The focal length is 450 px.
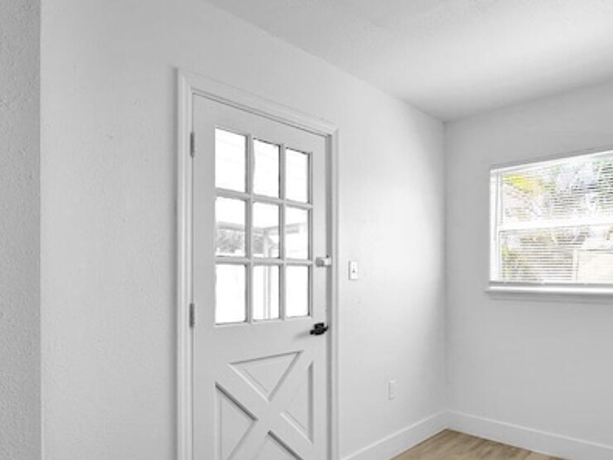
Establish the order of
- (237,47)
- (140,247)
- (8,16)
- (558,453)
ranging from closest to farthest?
1. (8,16)
2. (140,247)
3. (237,47)
4. (558,453)

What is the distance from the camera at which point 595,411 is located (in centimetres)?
263

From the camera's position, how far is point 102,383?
178 cm

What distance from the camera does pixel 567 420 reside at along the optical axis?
9.02 ft

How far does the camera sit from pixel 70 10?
1.83 m

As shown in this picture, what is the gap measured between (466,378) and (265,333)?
1.86 meters

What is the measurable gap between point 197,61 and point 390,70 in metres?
1.21

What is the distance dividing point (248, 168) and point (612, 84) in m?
2.34

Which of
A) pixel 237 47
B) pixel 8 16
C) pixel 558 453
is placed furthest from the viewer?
pixel 558 453

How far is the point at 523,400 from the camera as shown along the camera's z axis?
297 cm

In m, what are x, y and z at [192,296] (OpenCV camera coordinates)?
(-0.49, 0.30, 2.08)

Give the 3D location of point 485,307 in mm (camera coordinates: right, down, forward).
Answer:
(1356, 585, 3257)

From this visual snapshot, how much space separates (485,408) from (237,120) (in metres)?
2.65

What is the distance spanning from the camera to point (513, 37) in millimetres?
2336

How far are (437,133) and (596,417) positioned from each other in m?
2.33

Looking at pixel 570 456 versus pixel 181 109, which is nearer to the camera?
pixel 181 109

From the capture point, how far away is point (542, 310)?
2.94 meters

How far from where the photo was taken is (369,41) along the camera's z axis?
2494 millimetres

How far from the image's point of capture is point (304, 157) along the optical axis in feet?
8.60

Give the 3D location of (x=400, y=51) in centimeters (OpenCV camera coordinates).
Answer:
(54, -99, 259)

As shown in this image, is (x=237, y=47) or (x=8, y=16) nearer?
(x=8, y=16)

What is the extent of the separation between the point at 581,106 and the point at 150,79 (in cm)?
258

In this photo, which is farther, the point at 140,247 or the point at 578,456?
the point at 578,456
